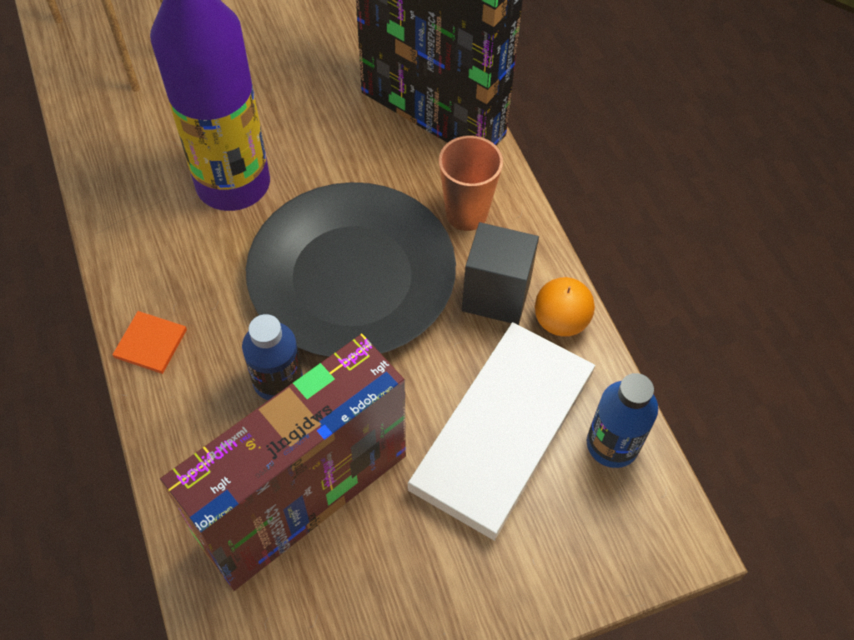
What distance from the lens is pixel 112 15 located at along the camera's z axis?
1.142 metres

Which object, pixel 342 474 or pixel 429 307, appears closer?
pixel 342 474

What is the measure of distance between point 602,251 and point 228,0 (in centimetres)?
102.8

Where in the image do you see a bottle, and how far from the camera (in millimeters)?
[271, 356], 966 millimeters

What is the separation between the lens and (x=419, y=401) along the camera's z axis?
3.405ft

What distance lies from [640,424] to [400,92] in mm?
510

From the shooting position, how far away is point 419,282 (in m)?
1.102

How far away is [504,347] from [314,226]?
10.42 inches

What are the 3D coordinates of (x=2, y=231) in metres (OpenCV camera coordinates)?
(-0.888, -0.186, 2.101)

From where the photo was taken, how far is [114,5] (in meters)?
1.323

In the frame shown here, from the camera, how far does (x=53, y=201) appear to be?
2142mm

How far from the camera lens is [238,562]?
89.1 cm

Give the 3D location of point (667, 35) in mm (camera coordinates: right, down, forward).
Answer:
(578, -684, 2414)

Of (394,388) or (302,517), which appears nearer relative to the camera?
(394,388)

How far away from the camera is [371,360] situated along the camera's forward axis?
2.843ft

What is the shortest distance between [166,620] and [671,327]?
4.364 feet

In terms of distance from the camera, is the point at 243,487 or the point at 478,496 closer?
the point at 243,487

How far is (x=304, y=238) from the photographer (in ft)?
3.711

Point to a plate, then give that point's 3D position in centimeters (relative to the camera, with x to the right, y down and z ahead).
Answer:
[351, 267], at (-8.4, -5.9, 111.5)
